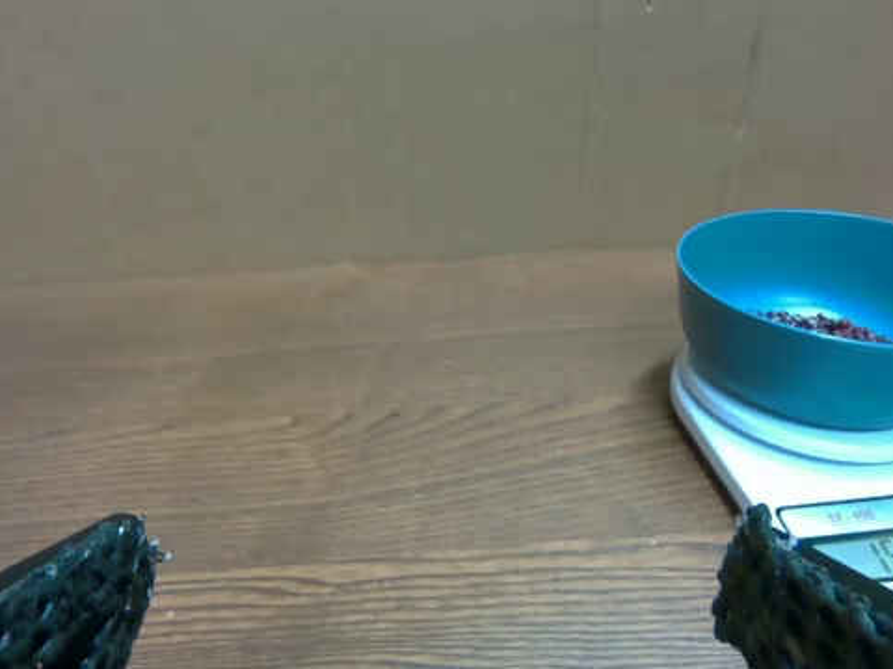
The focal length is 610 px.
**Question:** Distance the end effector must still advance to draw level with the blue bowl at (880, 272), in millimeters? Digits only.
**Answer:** 284

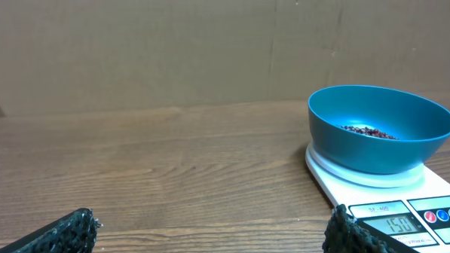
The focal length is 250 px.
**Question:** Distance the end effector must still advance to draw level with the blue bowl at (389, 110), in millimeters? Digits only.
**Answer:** 286

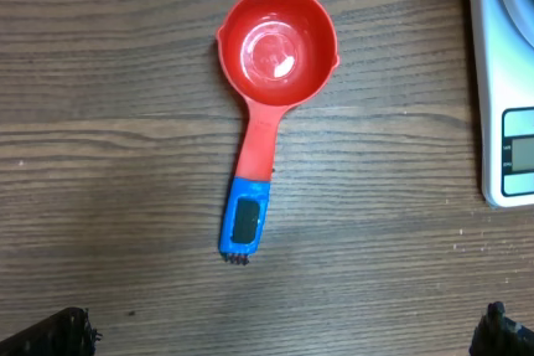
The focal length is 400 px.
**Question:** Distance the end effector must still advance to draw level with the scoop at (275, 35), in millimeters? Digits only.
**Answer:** 186

